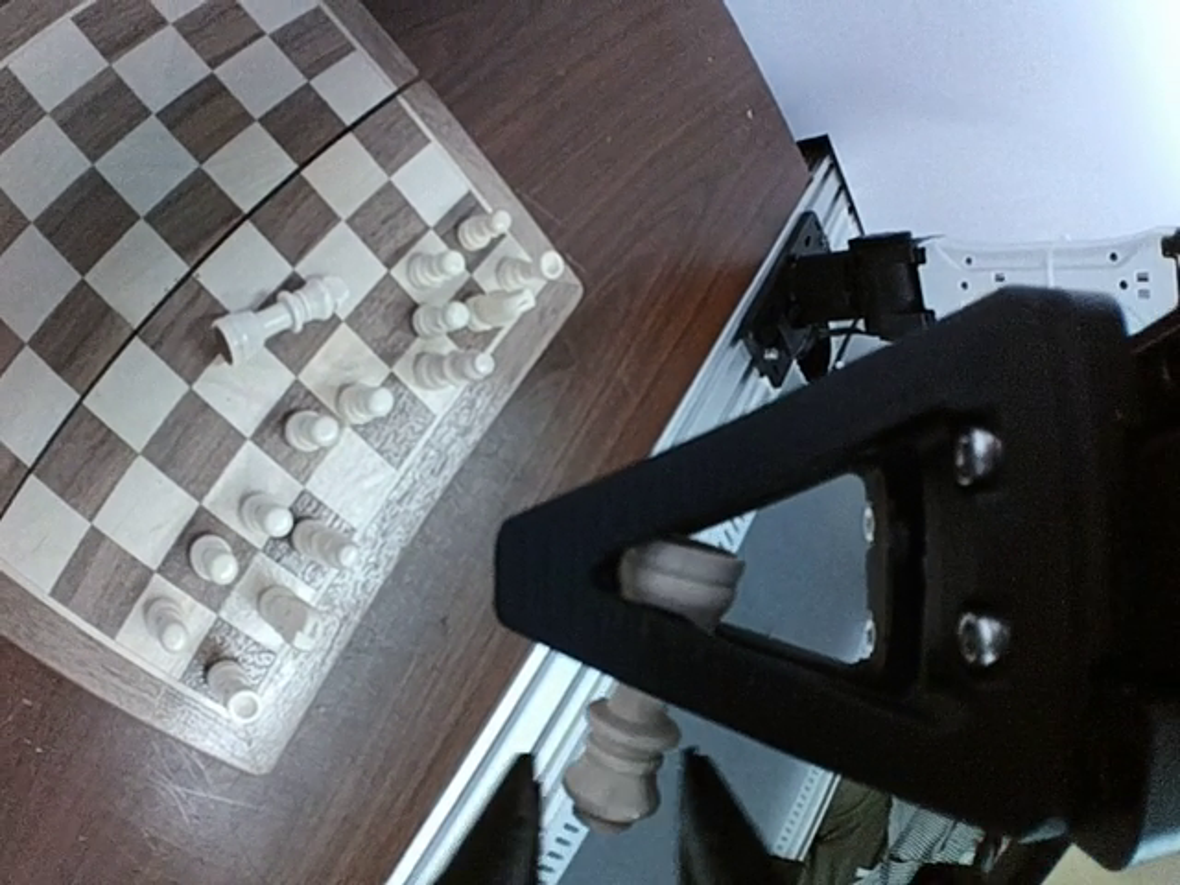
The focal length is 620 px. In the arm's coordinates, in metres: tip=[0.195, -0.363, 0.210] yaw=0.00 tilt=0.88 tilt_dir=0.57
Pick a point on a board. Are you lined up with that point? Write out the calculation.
Board: pixel (150, 461)
Where the gripper would land if it went straight down: (614, 782)
Offset right in the image: about -0.055 m
Offset up in the image: about 0.052 m
Image right, in the arm's axes = (cos(yaw), sin(yaw)) = (cos(0.00), sin(0.00)) = (1.000, 0.000)
Image up, in the arm's axes = (-sin(yaw), cos(yaw)) = (0.000, 1.000)
Move = offset right * image right + offset up * image up = -0.055 * (1.000, 0.000) + 0.052 * (0.000, 1.000) = (-0.055, 0.052) m
New position = tip + move = (0.195, -0.363) + (-0.055, 0.052) = (0.140, -0.311) m
Distance to move = sqrt((-0.055)^2 + 0.052^2) = 0.076 m
Lined up (within 0.02 m)? 0.076 >= 0.02, so no
